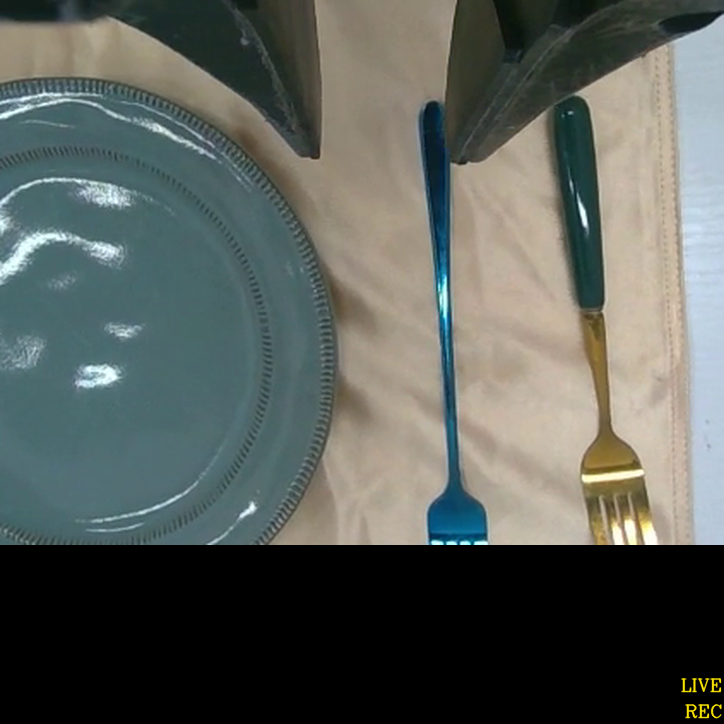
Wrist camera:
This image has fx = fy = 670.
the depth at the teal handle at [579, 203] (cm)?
24.9 centimeters
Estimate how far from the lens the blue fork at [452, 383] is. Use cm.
26.9 centimeters
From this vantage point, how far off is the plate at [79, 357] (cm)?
28.0 centimeters
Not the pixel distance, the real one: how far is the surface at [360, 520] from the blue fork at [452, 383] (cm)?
6.9 centimeters
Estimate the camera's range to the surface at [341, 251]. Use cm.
27.0 centimeters
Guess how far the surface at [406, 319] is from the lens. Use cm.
27.0 centimeters
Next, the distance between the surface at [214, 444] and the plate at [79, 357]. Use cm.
6.7 centimeters
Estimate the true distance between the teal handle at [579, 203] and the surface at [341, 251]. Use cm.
9.4 centimeters
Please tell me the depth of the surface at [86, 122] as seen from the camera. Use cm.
25.9 centimeters
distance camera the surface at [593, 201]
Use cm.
24.9 centimeters
